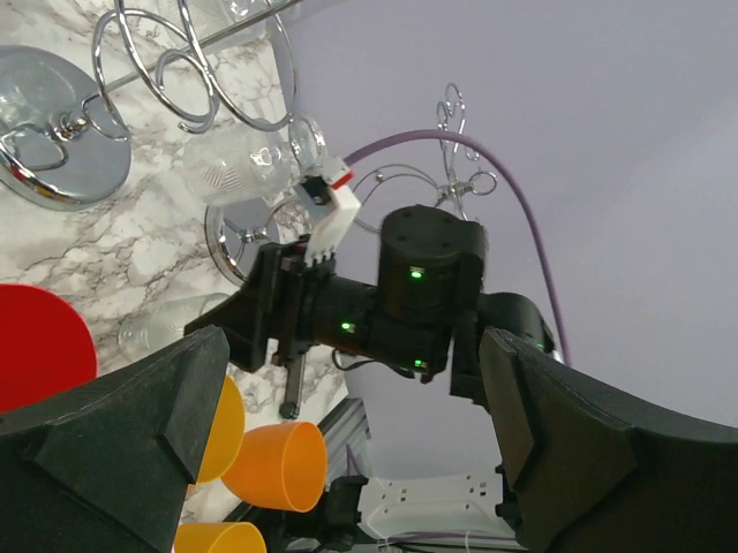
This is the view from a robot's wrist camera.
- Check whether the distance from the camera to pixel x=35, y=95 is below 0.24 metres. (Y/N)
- N
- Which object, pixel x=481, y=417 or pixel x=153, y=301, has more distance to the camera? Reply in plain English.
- The more distant is pixel x=481, y=417.
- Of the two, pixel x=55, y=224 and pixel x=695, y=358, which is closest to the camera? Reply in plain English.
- It looks like pixel x=55, y=224 is nearer.
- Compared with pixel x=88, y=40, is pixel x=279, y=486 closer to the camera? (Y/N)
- Y
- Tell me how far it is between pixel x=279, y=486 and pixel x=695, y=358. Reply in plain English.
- approx 0.665 metres
